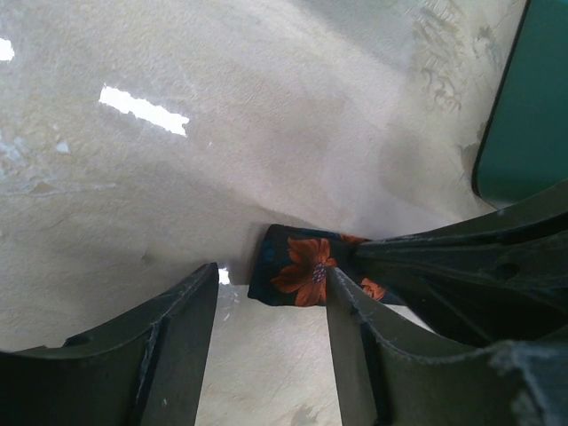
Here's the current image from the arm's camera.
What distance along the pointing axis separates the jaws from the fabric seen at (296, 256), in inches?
approx. 0.5 in
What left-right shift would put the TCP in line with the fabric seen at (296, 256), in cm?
1.2 cm right
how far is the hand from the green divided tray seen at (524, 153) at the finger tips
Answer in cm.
approx. 20.6 cm
